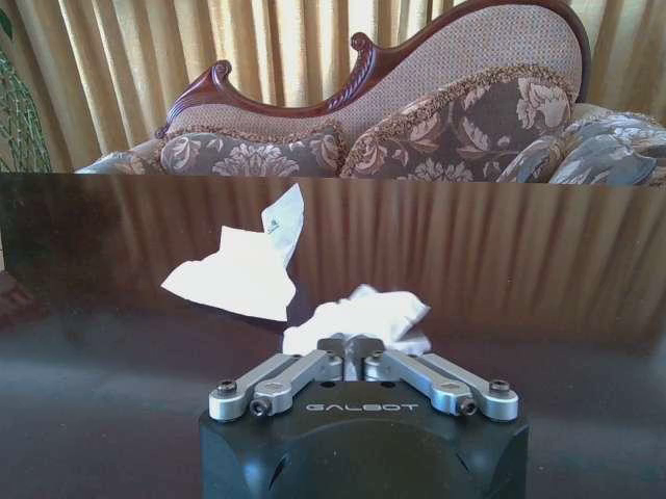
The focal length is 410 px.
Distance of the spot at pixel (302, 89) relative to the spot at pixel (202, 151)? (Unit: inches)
roughly 33.1 inches

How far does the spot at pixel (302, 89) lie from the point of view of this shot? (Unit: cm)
roughly 210.0 centimeters

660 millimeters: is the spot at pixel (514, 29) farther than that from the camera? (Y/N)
Y

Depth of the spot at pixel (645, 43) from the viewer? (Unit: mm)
roughly 1805 millimeters

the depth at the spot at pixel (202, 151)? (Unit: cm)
roughly 148.4 centimeters

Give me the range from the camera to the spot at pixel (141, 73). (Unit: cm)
roughly 222.4 centimeters

